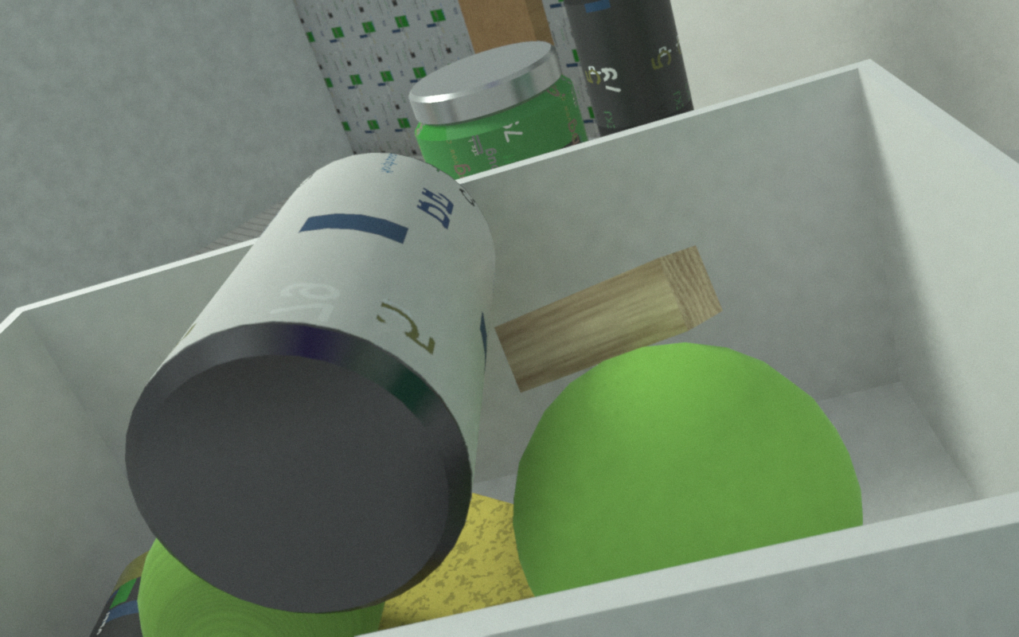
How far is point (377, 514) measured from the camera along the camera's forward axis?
0.581 ft

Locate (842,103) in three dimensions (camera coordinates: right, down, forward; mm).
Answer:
(103, -67, 291)

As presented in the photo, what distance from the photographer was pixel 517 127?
43.4 centimetres

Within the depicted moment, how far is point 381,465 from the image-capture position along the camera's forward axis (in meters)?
0.17

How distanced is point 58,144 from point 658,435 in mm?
3797

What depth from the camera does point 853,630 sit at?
0.425ft

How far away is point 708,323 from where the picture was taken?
12.91 inches

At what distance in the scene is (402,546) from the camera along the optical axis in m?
0.18

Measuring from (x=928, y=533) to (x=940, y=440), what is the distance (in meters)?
0.20

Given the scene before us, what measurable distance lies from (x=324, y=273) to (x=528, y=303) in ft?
0.48

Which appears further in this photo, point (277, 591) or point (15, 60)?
point (15, 60)

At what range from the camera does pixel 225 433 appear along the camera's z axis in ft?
0.56

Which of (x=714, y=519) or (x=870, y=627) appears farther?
(x=714, y=519)

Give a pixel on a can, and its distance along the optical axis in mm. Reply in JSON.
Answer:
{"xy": [327, 396], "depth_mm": 166}

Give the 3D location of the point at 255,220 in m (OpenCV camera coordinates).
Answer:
(-1.106, -0.424, 4.088)

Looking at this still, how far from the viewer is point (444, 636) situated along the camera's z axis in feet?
0.44

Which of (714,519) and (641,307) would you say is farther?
(641,307)

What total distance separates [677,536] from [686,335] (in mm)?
157
